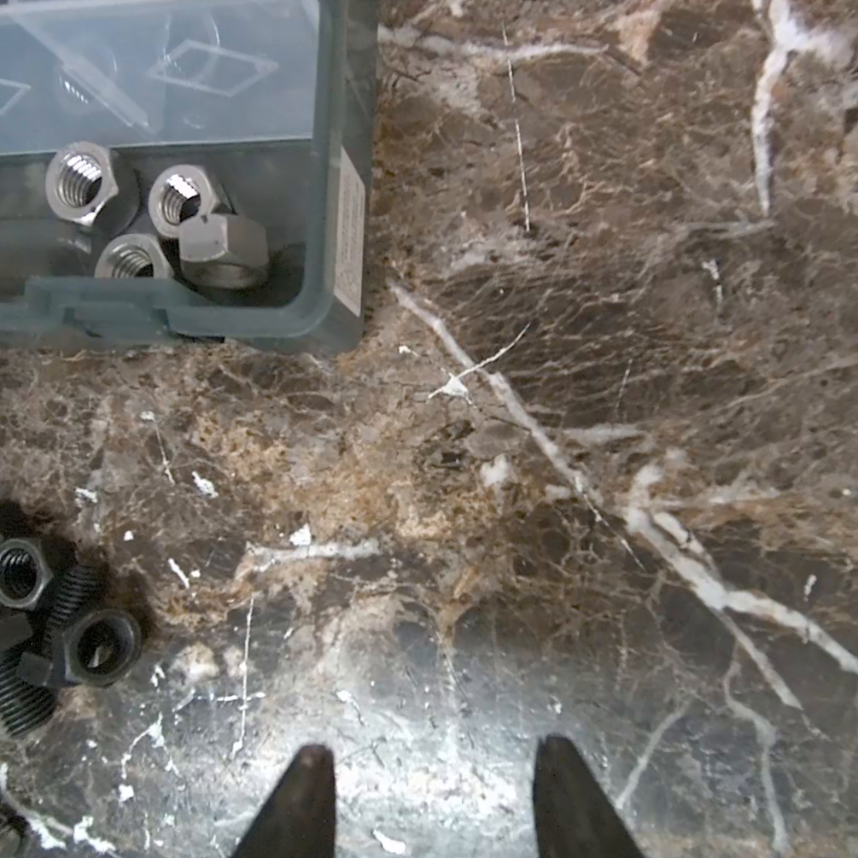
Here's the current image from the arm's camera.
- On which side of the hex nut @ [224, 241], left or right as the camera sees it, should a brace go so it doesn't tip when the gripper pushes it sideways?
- Left
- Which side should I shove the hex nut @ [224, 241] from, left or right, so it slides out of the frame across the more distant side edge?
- Left
